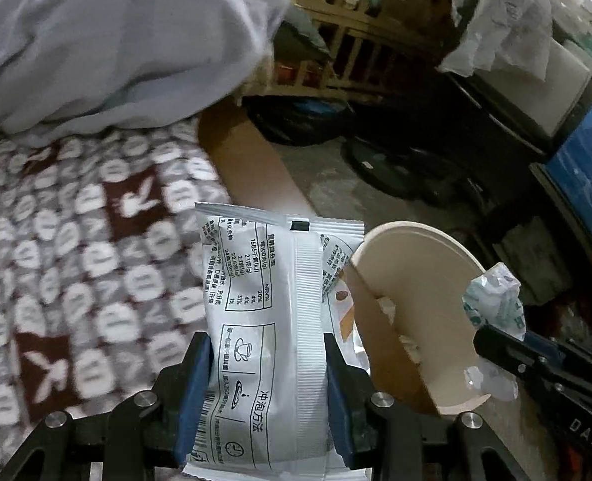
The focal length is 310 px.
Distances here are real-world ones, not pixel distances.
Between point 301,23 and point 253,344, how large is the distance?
0.393 m

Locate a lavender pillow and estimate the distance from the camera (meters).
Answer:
(66, 42), 0.151 meters

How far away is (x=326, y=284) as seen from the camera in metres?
0.138

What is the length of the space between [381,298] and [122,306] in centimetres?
45.5

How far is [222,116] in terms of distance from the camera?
31.7 cm

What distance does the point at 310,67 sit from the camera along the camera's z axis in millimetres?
895

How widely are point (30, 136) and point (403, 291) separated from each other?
1.931 ft

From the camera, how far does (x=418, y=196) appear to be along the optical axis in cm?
113.0

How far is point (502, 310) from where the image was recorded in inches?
5.82

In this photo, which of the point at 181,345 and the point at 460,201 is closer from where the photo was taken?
the point at 181,345

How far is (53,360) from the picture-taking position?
13.6 centimetres

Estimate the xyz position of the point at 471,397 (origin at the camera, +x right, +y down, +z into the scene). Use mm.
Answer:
(224, 185, 300)

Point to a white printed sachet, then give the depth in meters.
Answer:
[267,342], 0.100 meters

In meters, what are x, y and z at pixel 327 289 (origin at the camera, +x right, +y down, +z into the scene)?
(0.014, 0.022, 0.138)

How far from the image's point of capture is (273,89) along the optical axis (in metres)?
0.904

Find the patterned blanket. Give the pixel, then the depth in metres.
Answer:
(16, 292), 0.141 metres

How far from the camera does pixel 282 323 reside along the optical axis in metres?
0.102

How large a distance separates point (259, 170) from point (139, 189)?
10.9 cm

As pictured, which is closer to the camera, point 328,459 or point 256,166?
point 328,459
